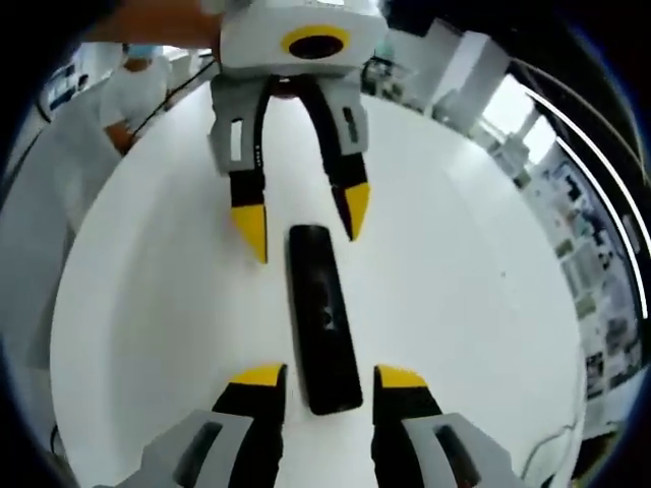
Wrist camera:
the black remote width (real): 37 mm.
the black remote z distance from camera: 132 mm.
